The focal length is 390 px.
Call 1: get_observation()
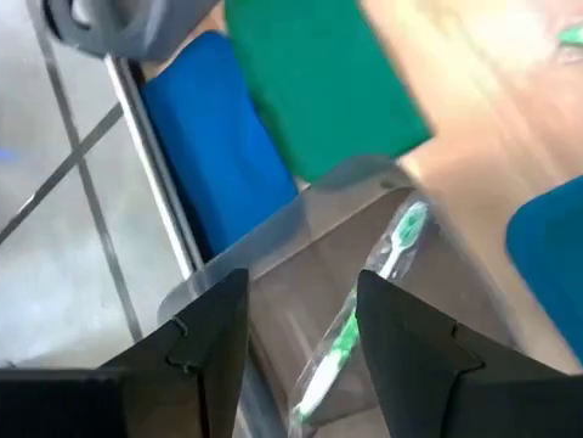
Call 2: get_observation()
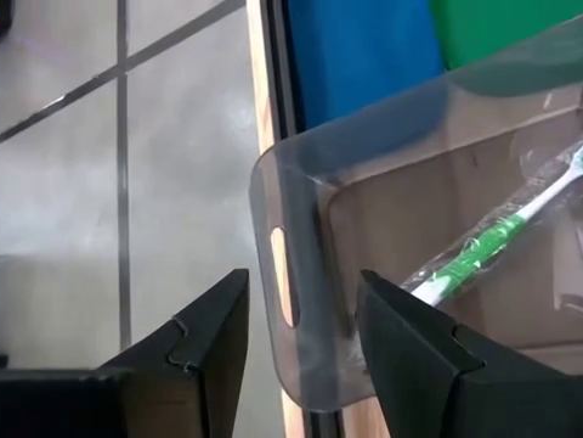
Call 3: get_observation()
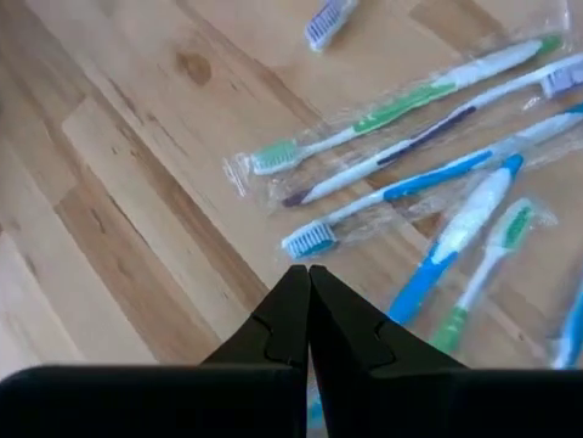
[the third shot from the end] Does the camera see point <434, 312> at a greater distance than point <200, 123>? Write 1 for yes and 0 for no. 0
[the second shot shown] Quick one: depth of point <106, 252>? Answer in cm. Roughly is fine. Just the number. 179
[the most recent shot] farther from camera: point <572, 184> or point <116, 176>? point <116, 176>
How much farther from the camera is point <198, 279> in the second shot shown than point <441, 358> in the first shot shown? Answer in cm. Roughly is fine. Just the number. 142
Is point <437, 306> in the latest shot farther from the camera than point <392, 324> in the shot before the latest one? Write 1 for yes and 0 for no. 1
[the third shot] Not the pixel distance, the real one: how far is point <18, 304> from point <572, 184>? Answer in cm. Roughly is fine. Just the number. 38
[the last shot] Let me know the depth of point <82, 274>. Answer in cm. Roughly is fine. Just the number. 28
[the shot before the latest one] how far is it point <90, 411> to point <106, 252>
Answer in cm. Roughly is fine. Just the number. 196
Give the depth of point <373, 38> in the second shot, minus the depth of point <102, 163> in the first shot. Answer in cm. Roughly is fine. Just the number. -159
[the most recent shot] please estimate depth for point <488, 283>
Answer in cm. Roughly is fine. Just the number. 22
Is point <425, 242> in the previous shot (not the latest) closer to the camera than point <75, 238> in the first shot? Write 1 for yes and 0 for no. 1
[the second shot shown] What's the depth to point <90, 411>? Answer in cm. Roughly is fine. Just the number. 3
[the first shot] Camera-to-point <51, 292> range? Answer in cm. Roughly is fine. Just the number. 216
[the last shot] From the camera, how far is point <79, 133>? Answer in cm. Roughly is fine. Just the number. 30
